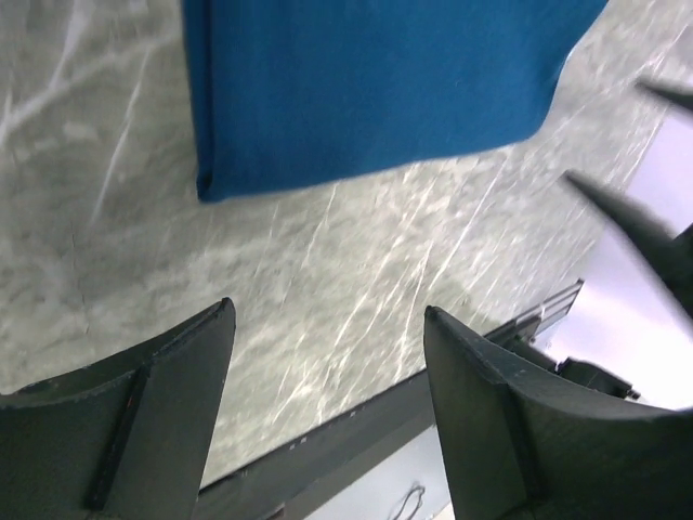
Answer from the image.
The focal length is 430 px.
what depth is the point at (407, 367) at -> I'd say 38.9 cm.
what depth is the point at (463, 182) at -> I'd say 29.5 cm.
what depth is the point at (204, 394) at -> I'd say 11.9 cm.
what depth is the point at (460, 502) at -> I'd say 10.2 cm.
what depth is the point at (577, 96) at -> I'd say 35.7 cm.
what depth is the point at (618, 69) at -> I'd say 39.0 cm.
